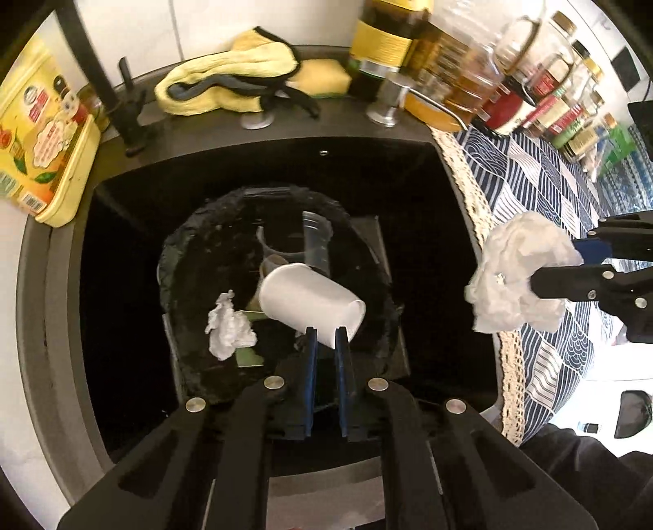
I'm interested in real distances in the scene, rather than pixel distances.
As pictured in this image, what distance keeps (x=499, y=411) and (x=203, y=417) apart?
27.0 centimetres

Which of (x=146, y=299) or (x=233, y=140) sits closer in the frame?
(x=233, y=140)

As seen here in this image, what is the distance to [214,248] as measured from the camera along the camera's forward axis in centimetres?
27.6

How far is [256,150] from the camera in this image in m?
0.224

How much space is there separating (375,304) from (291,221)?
13.4 centimetres

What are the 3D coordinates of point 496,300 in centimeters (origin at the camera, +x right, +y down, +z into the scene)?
(8.7, 1.4, 10.8)

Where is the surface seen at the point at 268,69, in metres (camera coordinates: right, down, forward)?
(-0.060, -0.207, 0.190)

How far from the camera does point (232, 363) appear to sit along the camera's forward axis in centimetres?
28.5

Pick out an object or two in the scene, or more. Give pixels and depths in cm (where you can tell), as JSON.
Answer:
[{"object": "yellow cloth", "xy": [229, 82], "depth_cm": 18.8}, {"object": "white cup", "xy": [309, 301], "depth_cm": 23.9}, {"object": "yellow detergent jug", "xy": [36, 135]}, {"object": "small crumpled tissue", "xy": [229, 326], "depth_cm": 26.4}, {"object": "clear plastic cup", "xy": [316, 241]}, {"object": "black-lined bin", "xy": [188, 253], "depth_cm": 24.0}]

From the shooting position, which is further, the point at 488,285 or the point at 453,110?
the point at 453,110

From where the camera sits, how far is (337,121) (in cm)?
23.5

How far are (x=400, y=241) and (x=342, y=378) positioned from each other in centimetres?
31.5

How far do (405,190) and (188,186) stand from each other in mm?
280

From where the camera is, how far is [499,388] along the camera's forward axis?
0.192 meters

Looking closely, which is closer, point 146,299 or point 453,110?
point 453,110

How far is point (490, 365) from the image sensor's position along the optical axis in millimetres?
203

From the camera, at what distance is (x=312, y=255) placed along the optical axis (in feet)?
0.895

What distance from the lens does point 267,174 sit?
0.850 feet
